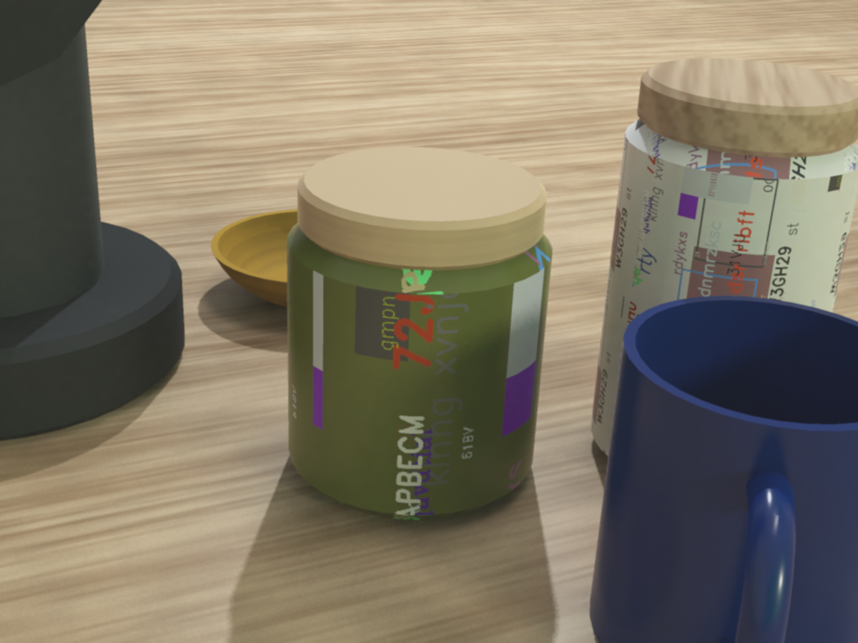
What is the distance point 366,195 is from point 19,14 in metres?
0.12

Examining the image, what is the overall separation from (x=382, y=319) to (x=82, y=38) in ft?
0.55

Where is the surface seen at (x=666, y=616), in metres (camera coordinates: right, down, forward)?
(0.060, 0.074, 0.289)

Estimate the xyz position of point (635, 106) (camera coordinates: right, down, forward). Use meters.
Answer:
(0.156, -0.162, 0.869)

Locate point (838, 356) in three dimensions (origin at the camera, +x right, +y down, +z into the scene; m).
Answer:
(0.112, 0.009, 0.316)

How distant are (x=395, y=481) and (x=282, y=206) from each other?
307 millimetres

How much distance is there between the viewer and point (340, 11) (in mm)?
1182

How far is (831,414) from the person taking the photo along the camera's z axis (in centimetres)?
32.2

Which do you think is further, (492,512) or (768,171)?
(492,512)

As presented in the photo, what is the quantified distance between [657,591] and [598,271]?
29.1 cm

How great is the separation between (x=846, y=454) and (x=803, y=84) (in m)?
0.14

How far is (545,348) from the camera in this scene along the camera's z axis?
0.48 m

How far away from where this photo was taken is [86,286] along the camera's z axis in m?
0.43

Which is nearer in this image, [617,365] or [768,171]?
[768,171]

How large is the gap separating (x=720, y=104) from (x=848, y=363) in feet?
0.27

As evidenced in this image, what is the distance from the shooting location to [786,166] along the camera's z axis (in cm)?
33.3

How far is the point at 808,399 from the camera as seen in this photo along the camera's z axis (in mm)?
326

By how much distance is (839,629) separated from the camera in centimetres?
28.5

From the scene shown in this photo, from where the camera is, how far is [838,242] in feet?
1.16

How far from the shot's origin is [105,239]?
0.48 m
